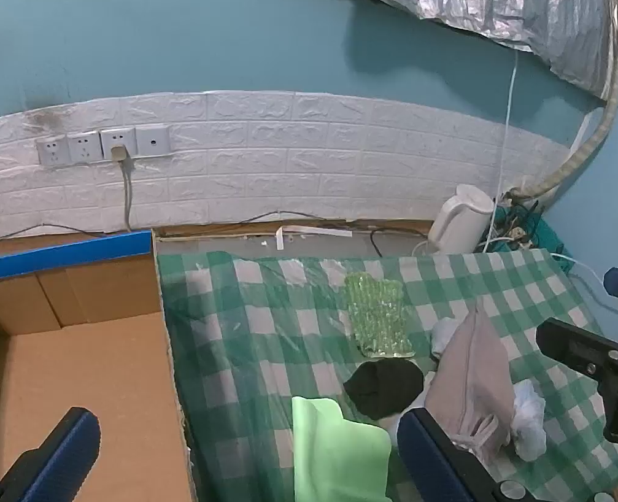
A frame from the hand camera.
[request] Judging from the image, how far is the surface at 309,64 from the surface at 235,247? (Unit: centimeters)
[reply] 51.8 cm.
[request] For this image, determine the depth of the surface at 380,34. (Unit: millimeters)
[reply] 757 mm.
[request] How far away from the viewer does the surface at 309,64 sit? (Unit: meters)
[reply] 0.781 m.
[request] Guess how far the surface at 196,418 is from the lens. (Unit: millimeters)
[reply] 297 mm.
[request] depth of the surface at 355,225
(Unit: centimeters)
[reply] 114.3 cm.
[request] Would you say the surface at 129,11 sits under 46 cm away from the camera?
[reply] No.
